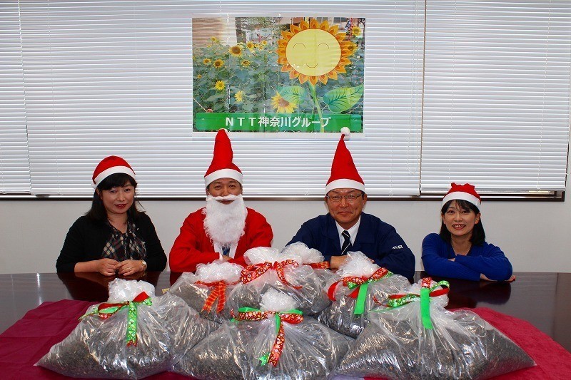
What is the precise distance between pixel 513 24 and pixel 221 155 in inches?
85.4

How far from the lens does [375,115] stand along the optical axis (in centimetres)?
320

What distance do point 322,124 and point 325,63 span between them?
398 millimetres

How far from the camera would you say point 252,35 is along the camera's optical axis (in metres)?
3.14

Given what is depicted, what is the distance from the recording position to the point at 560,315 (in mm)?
1547

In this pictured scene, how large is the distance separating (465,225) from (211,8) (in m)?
2.10

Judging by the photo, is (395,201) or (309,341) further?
(395,201)

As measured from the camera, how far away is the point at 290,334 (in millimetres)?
1179

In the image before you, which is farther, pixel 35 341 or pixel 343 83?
pixel 343 83

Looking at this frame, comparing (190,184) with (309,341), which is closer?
(309,341)

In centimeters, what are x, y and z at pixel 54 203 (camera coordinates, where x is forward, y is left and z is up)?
(329, 160, -9)

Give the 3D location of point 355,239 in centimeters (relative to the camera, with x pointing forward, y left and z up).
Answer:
(230, -34, -24)

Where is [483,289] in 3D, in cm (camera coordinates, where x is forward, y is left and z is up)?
(183, -76, -38)

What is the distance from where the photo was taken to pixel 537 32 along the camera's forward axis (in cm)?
317

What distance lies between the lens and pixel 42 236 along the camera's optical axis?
332 cm

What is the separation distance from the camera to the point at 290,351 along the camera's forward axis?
1.13 metres

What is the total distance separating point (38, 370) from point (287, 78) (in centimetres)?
240

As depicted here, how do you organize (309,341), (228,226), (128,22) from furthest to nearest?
(128,22), (228,226), (309,341)

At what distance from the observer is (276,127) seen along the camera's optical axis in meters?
3.20

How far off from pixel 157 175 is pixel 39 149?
0.82 metres

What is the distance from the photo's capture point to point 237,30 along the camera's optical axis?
10.3 feet

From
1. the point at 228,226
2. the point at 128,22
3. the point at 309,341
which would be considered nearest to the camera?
the point at 309,341

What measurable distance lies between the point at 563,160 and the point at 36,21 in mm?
3685
